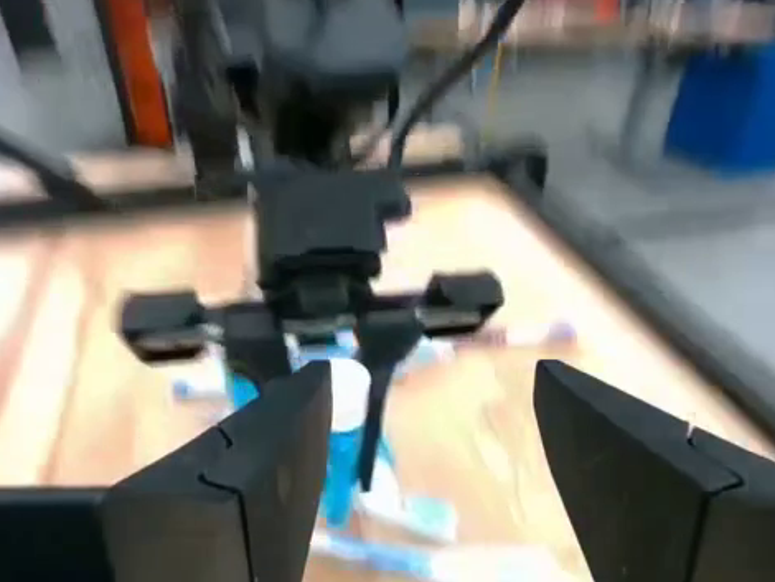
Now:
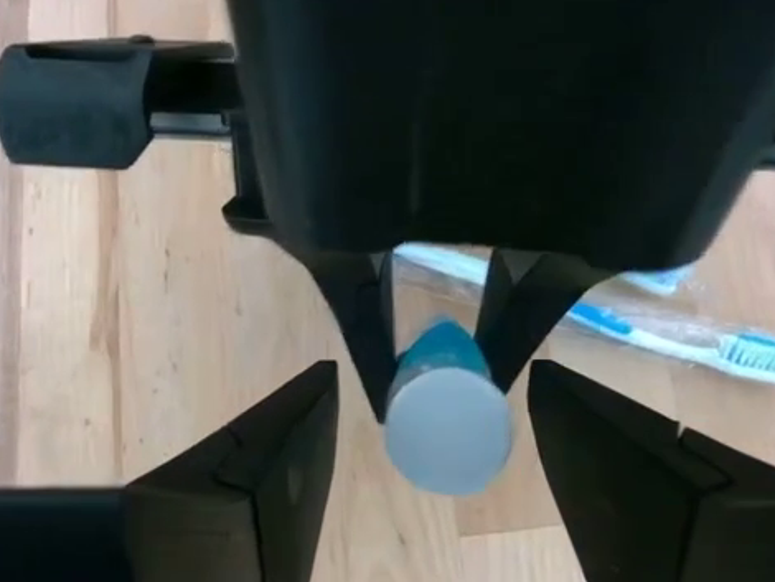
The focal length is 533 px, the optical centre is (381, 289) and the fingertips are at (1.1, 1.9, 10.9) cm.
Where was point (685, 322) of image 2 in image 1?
[457, 555]
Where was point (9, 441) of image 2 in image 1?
out of view
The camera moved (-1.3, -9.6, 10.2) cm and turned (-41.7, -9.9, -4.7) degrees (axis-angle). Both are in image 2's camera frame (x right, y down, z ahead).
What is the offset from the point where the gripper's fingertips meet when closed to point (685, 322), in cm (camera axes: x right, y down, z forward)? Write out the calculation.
Match in image 1: (457, 555)
Lens distortion: small
With the camera's turn undone = (457, 555) rotated by (41.7, 9.9, 4.7) degrees = (543, 155)
Disparity in y = 155 - 322 = -167 px
Pixels from centre = 155 - 289 = -134 px
Depth = (focal length · move down - pixels from centre · move ahead) / disparity = (533 · (-9.6) - (-134) · 10.2) / (-167) = (-5116.8 - (-1366.8)) / (-167) = -3750 / (-167) = 22.5 cm
Right of the camera = (x - centre x) · depth / focal length = (685 - 381) · 22.5 / 533 = 12.8 cm
Down from the camera = (y - centre y) · depth / focal length = (322 - 289) · 22.5 / 533 = 1.4 cm
From the fingertips = (right, down, depth) - fingertips = (12.8, 1.4, 22.5) - (1.1, 1.9, 10.9) = (11.7, -0.5, 11.6) cm
If I closed now, would that point be between the fingertips? no
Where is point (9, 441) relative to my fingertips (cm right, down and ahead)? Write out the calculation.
Match in image 1: out of view, so can't triangulate
Estimated depth ≈ 23.0 cm
Right of the camera ≈ -16.3 cm
Down from the camera ≈ 6.7 cm
From the fingertips = (right, down, depth) - fingertips = (-16.3, 6.7, 23.0) - (1.1, 1.9, 10.9) = (-17.4, 4.8, 12.1) cm
If I closed now, would that point be between the fingertips? no
